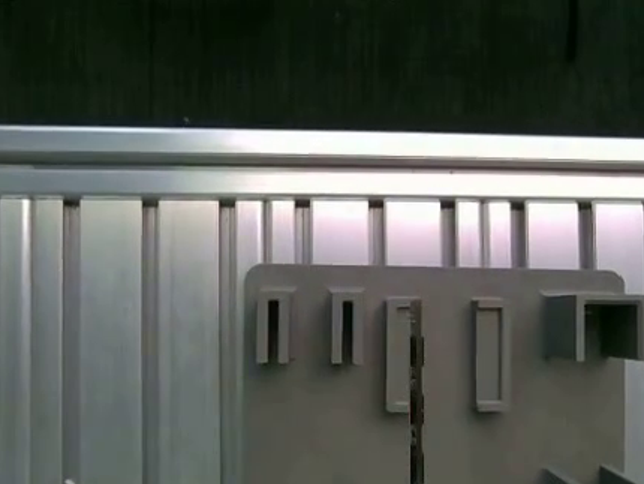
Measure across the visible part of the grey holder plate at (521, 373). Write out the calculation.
Actual span ≈ 20.4 cm
Opposite edges: (246, 425), (623, 425)
Span in pixels = 623 - 246 = 377 px
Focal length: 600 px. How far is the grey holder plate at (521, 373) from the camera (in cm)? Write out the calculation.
Distance from the camera = focal length · actual span / span in pixels = 600 · 20.4 / 377 = 32.5 cm
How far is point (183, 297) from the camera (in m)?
0.308
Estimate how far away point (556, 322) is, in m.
0.307
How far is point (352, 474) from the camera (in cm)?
30.8
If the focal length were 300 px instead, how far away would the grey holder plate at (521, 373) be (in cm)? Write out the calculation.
Distance from the camera = focal length · actual span / span in pixels = 300 · 20.4 / 377 = 16.2 cm
